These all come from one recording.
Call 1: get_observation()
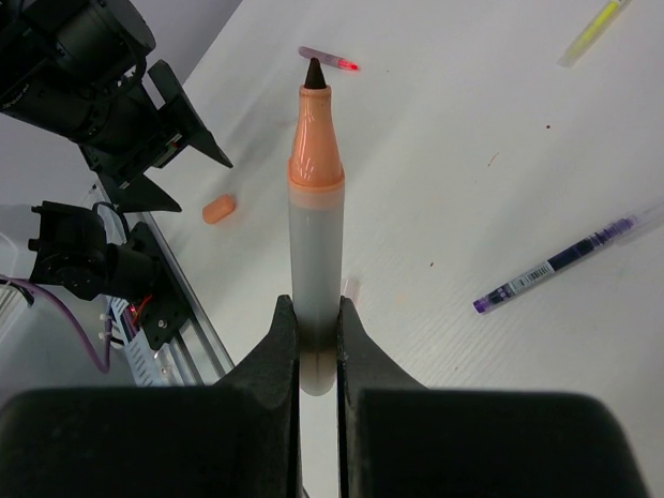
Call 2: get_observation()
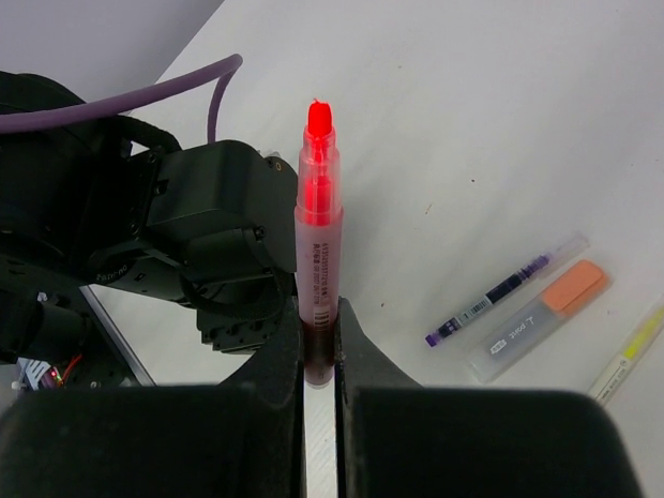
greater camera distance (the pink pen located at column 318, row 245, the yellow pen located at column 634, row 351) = yellow pen
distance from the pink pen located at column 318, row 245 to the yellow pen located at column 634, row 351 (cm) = 28
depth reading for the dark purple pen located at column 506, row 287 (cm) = 32
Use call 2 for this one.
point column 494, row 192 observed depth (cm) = 36
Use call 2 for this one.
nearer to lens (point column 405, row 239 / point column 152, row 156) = point column 152, row 156
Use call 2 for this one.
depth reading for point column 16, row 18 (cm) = 55
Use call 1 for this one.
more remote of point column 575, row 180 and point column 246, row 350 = point column 246, row 350
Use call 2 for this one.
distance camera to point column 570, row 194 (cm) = 34
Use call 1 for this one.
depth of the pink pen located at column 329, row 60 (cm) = 48
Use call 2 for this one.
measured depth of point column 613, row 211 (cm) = 32
